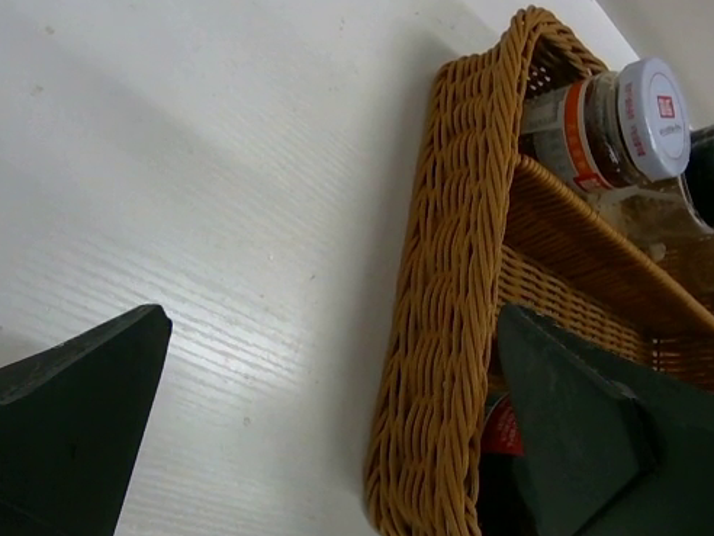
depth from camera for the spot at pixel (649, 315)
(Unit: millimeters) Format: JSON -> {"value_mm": 404}
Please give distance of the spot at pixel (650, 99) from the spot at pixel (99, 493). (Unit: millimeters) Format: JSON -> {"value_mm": 280}
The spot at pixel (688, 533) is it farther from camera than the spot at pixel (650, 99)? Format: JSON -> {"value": false}
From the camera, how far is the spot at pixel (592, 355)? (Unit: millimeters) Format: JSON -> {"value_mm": 104}
